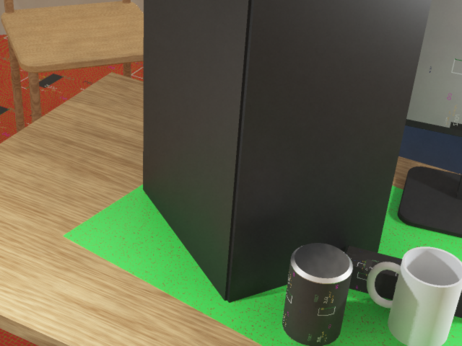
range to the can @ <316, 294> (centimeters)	90.4
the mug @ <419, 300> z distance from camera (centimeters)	92.5
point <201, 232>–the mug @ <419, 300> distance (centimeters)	29.6
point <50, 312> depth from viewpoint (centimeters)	97.7
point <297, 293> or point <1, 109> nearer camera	point <297, 293>
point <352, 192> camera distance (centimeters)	101.4
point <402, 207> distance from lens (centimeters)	120.4
